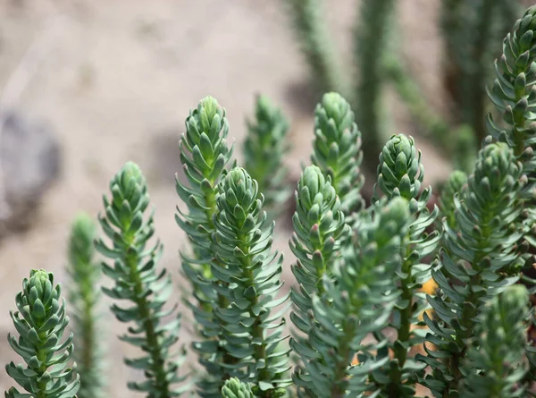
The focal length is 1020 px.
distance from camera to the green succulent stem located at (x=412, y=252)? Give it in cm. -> 38.9 centimetres
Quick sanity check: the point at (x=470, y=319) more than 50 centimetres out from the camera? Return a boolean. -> False
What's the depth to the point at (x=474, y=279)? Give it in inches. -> 14.6 inches
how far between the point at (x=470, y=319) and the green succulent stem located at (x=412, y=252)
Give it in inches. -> 1.3 inches
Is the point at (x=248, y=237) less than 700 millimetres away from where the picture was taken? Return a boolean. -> True
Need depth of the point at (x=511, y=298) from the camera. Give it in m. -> 0.330 metres
